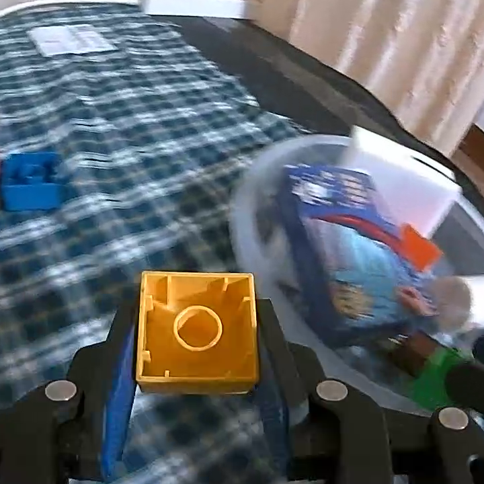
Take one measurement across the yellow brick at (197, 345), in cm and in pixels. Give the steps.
Actual span ≈ 3.4 cm
Endpoints: (196, 395), (200, 272)
Span in the image = √((200 - 196)² + (395 - 272)²) = 123 px
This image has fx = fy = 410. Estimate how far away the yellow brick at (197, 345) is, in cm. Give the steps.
Distance from the camera = focal length × actual span / span in the image = 410 × 3.4 / 123 = 11.3 cm
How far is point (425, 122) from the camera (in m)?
1.249
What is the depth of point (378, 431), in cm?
6.3
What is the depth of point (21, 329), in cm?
18.2
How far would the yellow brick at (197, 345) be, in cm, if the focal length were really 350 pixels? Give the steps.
Distance from the camera = focal length × actual span / span in the image = 350 × 3.4 / 123 = 9.7 cm
